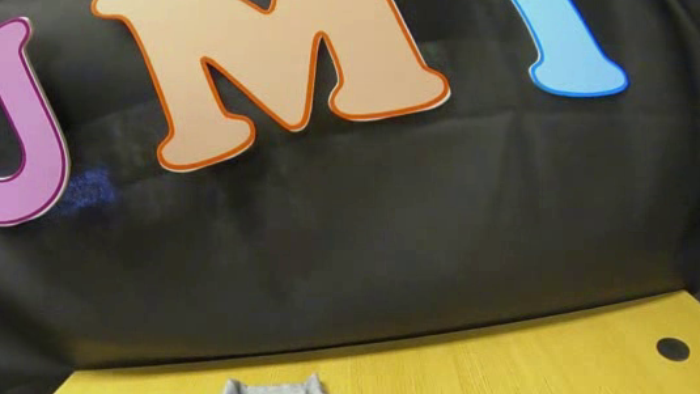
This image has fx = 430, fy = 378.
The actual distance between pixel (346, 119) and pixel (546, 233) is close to 31.7 cm.
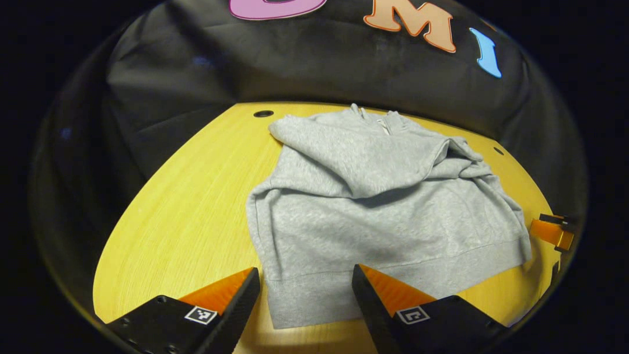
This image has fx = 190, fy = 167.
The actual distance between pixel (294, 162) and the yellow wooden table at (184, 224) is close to 17.3 cm.
